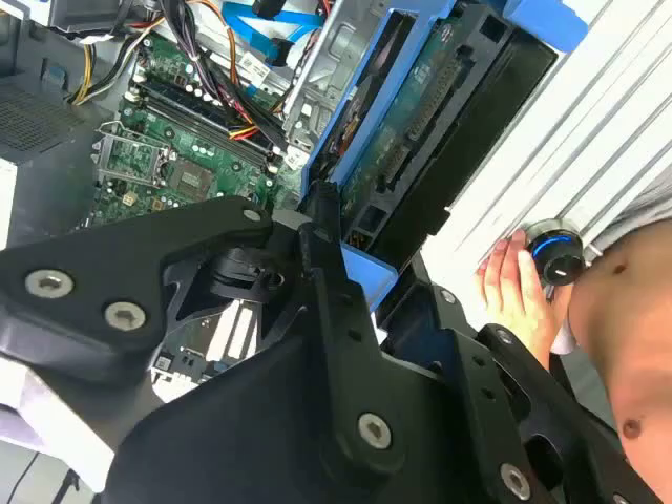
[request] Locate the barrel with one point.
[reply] No barrel in view.
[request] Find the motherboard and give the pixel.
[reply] (172, 159)
